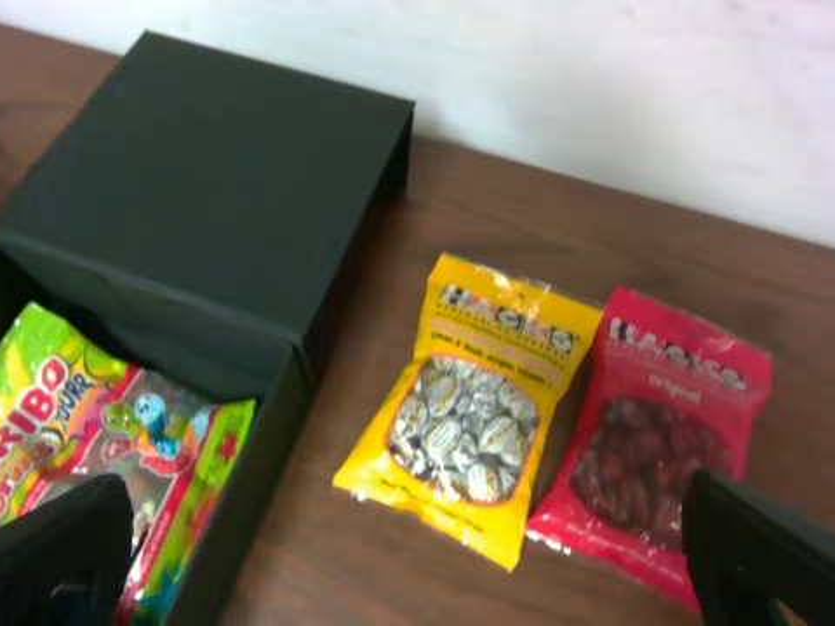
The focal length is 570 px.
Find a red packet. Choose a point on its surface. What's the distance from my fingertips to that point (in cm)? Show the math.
Where the fingertips would meet: pixel (397, 517), depth ≈ 9.5 cm
Red packet: pixel (679, 383), depth ≈ 34.0 cm
Ahead = object depth − fingertip depth = 34.0 − 9.5 = 24.5 cm
Right of the fingertips ≈ 17.0 cm
Down from the fingertips ≈ 1.0 cm
Distance = √(ahead² + right² + down²) = √(24.5² + 17.0² + 1.0²) = 29.8 cm
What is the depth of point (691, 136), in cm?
40.9
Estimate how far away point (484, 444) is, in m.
0.325
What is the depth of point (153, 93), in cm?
36.7
